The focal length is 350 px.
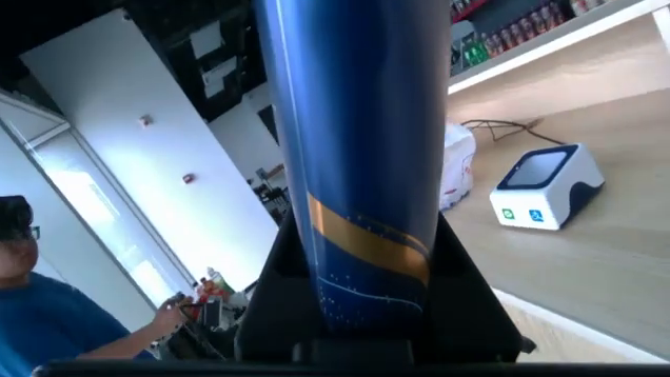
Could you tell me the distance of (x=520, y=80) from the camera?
77.2 centimetres

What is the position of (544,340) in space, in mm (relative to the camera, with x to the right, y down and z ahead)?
(214, 156, 354)

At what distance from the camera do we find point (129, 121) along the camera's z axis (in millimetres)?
2661

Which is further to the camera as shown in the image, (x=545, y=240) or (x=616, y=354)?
(x=545, y=240)

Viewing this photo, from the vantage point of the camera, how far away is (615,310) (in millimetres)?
288

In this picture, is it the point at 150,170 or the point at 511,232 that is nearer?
the point at 511,232

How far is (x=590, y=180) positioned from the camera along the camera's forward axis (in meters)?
0.434

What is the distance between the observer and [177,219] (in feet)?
9.203

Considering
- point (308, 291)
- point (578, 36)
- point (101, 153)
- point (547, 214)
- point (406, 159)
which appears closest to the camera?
point (406, 159)

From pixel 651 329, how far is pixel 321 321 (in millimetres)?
318

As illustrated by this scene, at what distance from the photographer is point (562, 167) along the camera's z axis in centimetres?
42.1

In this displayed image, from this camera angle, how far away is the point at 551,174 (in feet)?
1.387

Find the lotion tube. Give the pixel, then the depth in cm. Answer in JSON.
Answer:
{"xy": [356, 136], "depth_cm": 5.1}

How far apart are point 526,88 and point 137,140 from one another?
2.742 meters

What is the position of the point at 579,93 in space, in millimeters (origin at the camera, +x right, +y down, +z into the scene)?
(480, -187, 676)

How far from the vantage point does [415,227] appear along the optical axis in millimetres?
60

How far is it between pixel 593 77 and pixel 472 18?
191.3 cm

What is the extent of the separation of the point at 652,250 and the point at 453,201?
34.6 cm
